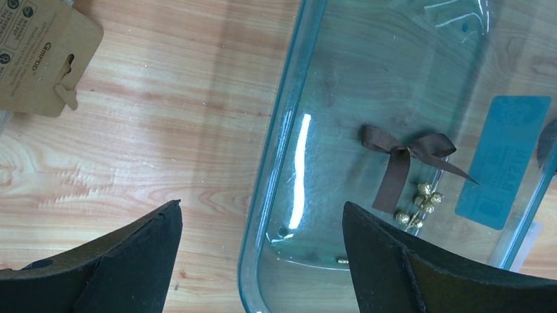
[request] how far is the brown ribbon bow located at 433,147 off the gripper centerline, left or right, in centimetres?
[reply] right 17.0 centimetres
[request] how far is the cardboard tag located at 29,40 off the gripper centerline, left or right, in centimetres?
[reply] left 13.5 centimetres
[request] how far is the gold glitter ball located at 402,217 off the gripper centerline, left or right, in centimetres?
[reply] right 14.9 centimetres
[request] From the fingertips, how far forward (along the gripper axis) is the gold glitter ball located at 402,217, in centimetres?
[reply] 8.6 centimetres
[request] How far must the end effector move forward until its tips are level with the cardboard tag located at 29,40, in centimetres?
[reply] 8.8 centimetres
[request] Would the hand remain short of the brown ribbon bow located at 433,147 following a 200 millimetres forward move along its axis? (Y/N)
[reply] N
